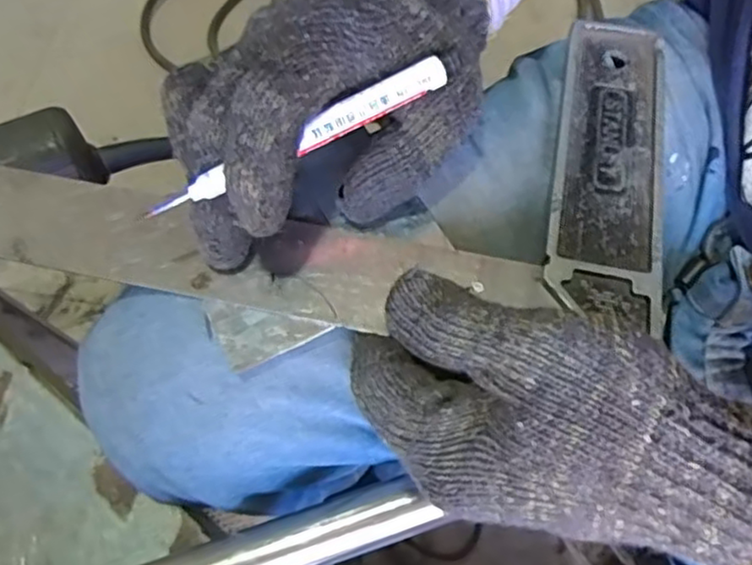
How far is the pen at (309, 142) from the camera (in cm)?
25.4
